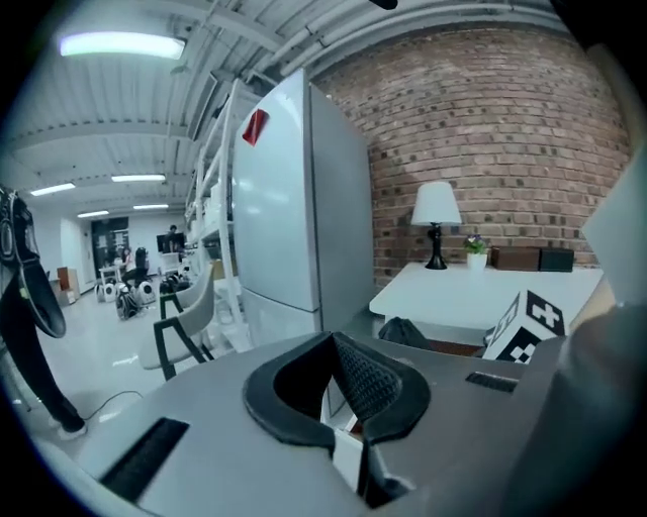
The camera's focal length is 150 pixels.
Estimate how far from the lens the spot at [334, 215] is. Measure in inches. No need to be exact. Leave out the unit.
20

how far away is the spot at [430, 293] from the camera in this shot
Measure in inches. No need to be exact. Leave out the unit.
14

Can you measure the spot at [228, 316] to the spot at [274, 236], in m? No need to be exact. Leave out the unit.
1.10

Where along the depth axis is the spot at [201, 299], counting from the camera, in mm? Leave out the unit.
570

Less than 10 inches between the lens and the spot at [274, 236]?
No.

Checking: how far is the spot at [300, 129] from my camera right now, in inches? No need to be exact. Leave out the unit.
14

